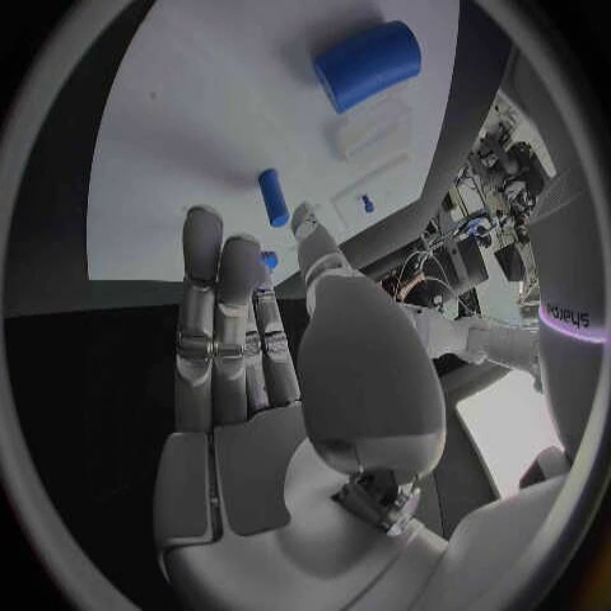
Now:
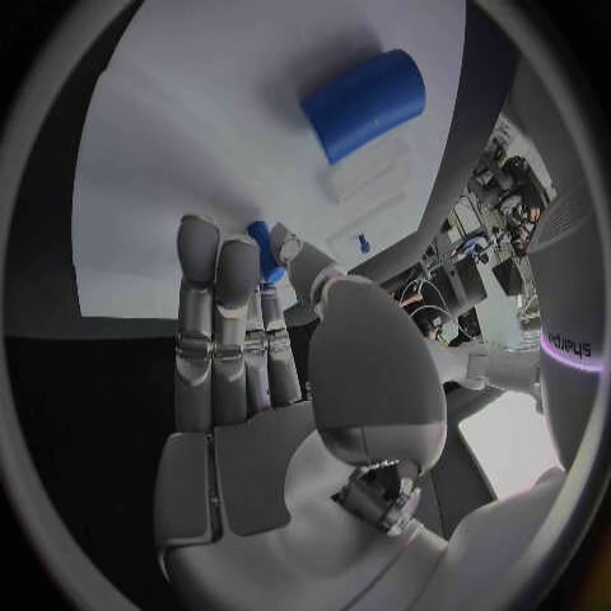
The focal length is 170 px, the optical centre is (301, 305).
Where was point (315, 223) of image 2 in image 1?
[321, 179]
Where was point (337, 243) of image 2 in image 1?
[343, 203]
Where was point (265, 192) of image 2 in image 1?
[277, 144]
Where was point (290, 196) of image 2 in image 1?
[300, 149]
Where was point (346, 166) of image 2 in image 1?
[352, 122]
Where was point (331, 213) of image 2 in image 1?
[337, 169]
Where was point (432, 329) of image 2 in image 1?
[434, 305]
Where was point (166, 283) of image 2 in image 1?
[175, 240]
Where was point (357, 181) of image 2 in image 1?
[361, 138]
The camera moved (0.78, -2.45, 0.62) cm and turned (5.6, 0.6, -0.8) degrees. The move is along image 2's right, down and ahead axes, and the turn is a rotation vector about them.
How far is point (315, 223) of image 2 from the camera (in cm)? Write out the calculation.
Same point in image 1: (321, 179)
Lens distortion: too large to triangulate
Depth ≈ 17.3 cm
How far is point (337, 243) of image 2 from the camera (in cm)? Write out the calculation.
Same point in image 1: (343, 203)
Lens distortion: too large to triangulate
Depth ≈ 22.2 cm
